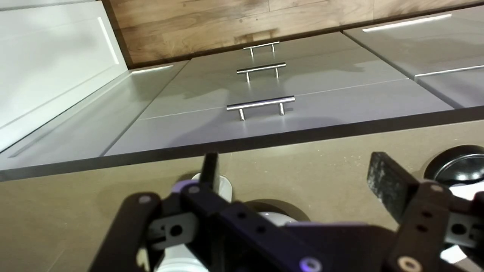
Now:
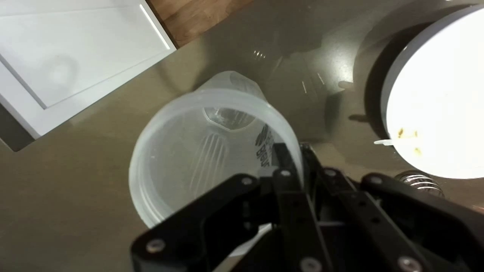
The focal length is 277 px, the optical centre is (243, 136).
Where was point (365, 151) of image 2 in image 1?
hidden
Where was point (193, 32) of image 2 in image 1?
[147, 49]
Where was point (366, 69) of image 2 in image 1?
hidden
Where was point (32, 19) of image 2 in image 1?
out of view
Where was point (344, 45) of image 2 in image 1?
hidden
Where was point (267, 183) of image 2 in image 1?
on the gripper
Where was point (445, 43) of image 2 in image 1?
hidden
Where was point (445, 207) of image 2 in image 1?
on the gripper
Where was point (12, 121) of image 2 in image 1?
out of view
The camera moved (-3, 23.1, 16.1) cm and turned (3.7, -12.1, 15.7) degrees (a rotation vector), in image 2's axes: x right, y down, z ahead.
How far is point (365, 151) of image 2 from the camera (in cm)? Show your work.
In image 1: hidden, so can't triangulate
Depth by eye ≈ 35.5 cm
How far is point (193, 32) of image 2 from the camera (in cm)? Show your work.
In image 1: (147, 49)
Lens distortion: small
Without the rotation = (147, 49) rotated by (-3.7, 12.1, -15.7) degrees = (193, 92)
Parallax in y = 92 - 32 = 60 px
Pixels from centre = 92 - 136 = -44 px
Depth = (focal length · move down - pixels from centre · move ahead) / parallax = (277 · 23.1 - (-44) · 16.1) / 60 = (6398.7 - (-708.4)) / 60 = 7107.1 / 60 = 118.5 cm
